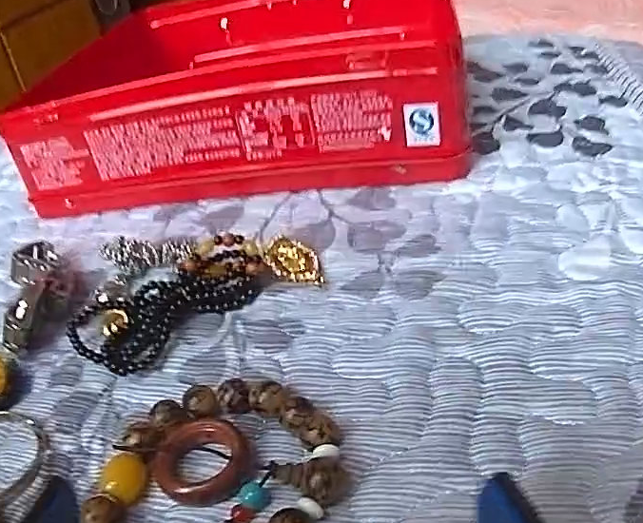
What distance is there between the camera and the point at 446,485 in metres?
0.146

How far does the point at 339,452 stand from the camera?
154mm

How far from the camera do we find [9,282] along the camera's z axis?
0.879 ft

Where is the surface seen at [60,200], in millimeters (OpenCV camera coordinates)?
(-143, -36, 300)

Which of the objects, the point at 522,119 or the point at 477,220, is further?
the point at 522,119

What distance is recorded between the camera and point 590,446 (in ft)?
0.477

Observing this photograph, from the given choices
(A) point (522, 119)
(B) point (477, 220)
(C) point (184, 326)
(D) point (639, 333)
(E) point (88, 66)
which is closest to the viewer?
(D) point (639, 333)

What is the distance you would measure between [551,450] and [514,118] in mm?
217

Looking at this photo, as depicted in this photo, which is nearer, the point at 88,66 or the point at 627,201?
the point at 627,201

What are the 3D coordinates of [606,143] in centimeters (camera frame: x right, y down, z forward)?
(15.0, -6.5, 27.9)

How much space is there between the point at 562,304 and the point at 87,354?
172 mm

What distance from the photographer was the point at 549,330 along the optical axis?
184 mm

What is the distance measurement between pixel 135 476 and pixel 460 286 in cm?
12.8

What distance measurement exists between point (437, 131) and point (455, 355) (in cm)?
11.2

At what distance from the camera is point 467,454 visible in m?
0.153

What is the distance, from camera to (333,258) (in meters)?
0.235

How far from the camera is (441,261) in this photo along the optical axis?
22.2 centimetres

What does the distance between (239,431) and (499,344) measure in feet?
0.285

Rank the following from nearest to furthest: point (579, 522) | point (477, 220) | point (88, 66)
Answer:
point (579, 522) → point (477, 220) → point (88, 66)

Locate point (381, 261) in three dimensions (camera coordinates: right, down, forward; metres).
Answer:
(0.024, 0.000, 0.228)

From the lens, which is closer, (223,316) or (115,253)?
(223,316)

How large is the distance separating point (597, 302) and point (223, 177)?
179mm

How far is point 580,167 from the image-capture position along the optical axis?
0.856 feet
